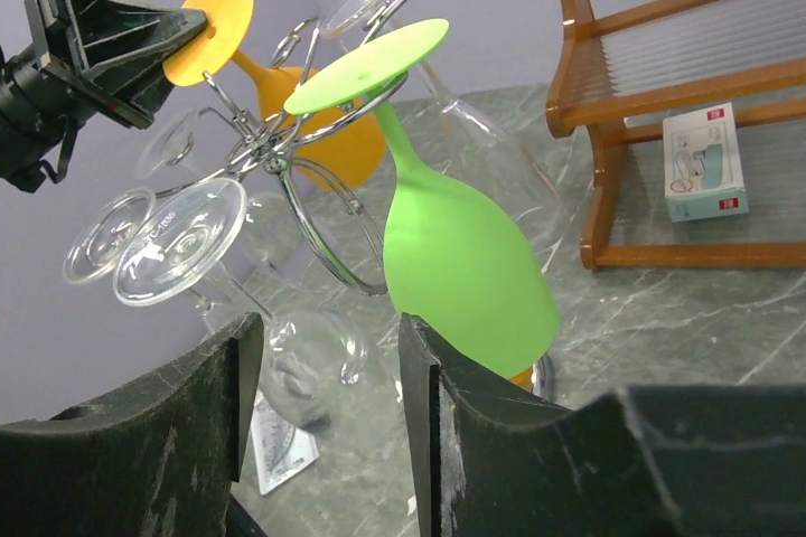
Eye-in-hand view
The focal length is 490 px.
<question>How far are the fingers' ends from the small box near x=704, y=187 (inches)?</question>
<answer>16.1 in</answer>
